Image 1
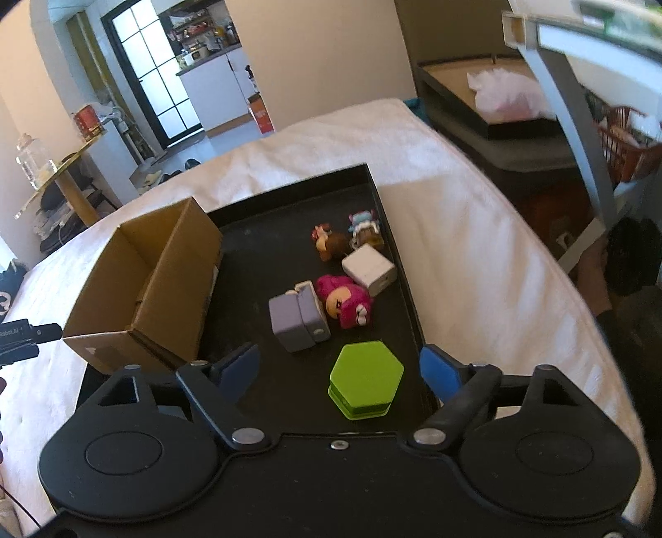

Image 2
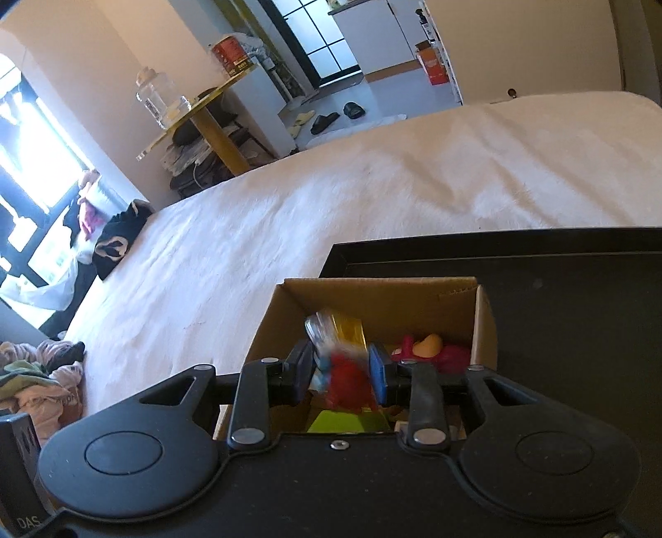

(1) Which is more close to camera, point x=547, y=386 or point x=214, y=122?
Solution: Point x=547, y=386
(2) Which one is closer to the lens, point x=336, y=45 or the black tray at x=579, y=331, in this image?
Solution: The black tray at x=579, y=331
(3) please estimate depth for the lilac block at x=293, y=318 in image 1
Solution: 0.260m
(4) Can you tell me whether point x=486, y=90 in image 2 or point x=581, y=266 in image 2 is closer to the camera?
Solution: Point x=581, y=266 in image 2
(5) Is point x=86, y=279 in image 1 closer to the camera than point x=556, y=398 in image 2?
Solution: No
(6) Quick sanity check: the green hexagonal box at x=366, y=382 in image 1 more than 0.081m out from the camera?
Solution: Yes
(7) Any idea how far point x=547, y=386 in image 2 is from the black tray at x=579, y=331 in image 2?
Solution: 0.055m
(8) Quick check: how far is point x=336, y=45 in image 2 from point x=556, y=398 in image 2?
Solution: 3.328m
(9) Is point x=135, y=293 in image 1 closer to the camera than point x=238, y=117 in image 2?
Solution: Yes
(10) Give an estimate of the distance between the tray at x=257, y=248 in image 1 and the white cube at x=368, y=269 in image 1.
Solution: 0.171m
